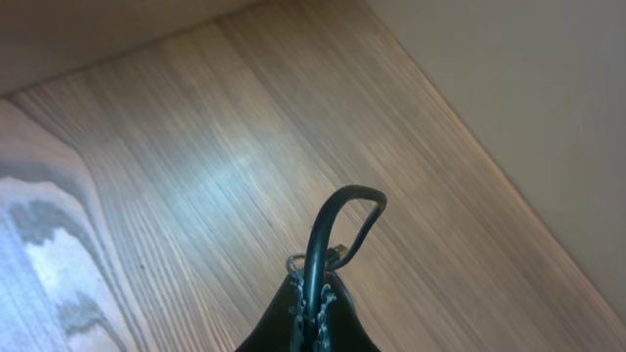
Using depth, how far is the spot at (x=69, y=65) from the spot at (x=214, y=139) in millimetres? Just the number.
226

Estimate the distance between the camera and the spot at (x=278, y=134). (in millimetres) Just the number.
495

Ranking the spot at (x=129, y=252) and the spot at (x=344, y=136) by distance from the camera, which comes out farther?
spot at (x=344, y=136)

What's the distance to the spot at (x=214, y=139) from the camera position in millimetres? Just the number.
473

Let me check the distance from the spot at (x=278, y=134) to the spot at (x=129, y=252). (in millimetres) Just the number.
260

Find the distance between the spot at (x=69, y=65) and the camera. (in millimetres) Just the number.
447

